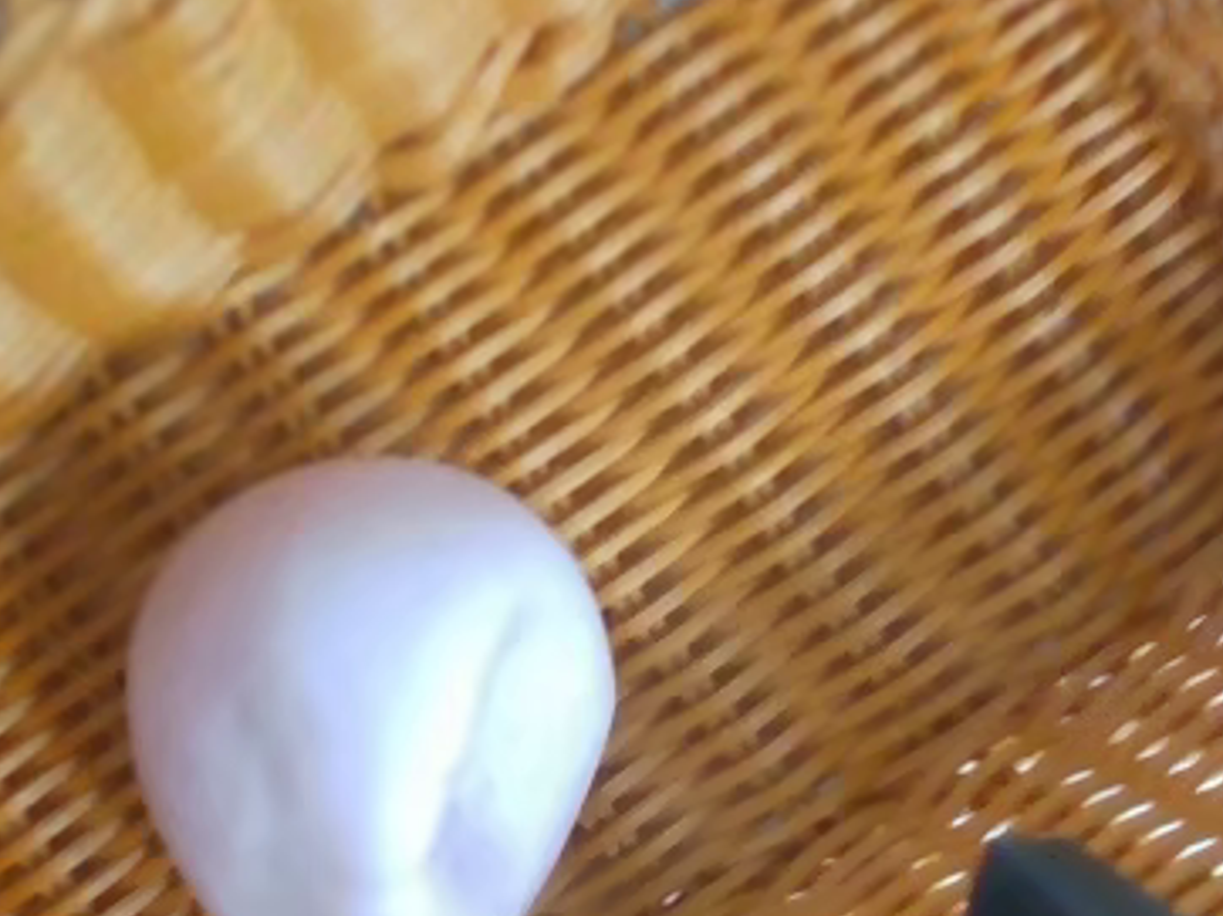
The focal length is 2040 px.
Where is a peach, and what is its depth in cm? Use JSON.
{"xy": [373, 728], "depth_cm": 23.8}
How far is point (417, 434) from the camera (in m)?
0.278
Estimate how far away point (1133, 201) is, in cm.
28.3
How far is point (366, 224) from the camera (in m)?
0.271
